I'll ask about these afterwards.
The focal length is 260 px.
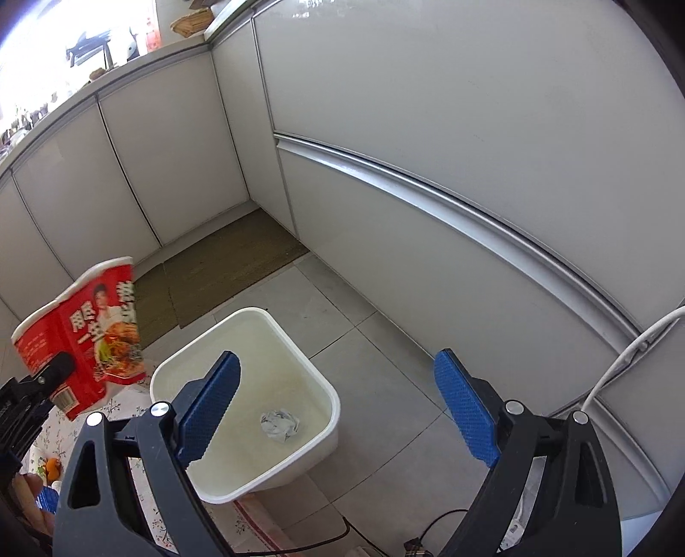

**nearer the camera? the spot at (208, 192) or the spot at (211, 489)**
Going with the spot at (211, 489).

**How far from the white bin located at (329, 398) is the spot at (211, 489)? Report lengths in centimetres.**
About 20.2 cm apart.

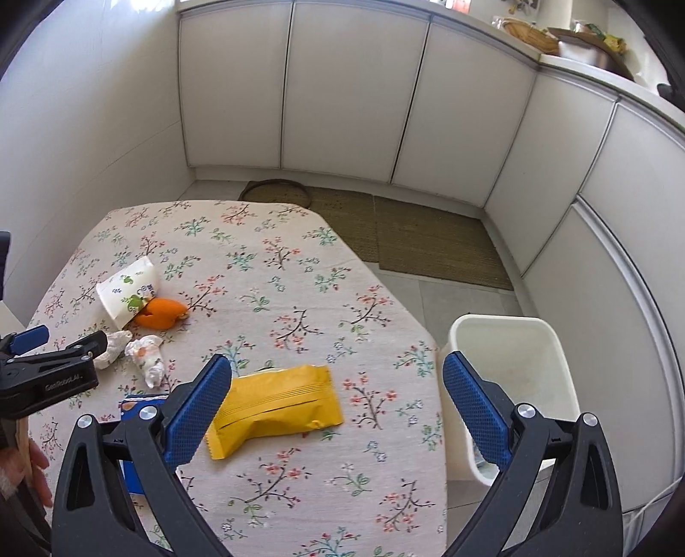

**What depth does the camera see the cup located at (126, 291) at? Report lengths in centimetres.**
It's 22.7 cm away.

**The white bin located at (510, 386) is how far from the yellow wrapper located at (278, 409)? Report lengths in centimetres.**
42.8 cm

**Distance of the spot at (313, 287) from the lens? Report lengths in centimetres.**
Roughly 32.2 cm.

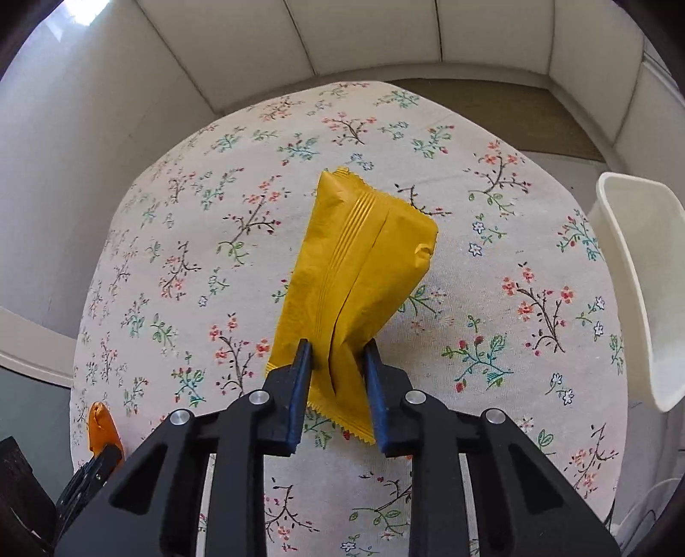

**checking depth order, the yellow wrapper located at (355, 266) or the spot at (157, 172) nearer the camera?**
The yellow wrapper located at (355, 266), I think.

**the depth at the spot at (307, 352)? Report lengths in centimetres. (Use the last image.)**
Maybe 10.7 cm.

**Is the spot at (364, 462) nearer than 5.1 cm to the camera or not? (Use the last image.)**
no

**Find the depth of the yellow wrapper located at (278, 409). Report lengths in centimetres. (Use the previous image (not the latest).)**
About 20.0 cm from the camera.

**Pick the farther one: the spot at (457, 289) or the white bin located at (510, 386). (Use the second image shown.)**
My answer is the spot at (457, 289).

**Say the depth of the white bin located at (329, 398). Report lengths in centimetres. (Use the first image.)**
Close to 27.9 cm.

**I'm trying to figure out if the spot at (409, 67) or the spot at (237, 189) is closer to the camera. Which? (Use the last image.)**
The spot at (237, 189).

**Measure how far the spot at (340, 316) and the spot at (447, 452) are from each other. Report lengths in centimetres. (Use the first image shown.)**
approx 41.6 cm

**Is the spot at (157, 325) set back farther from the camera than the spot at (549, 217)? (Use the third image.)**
yes

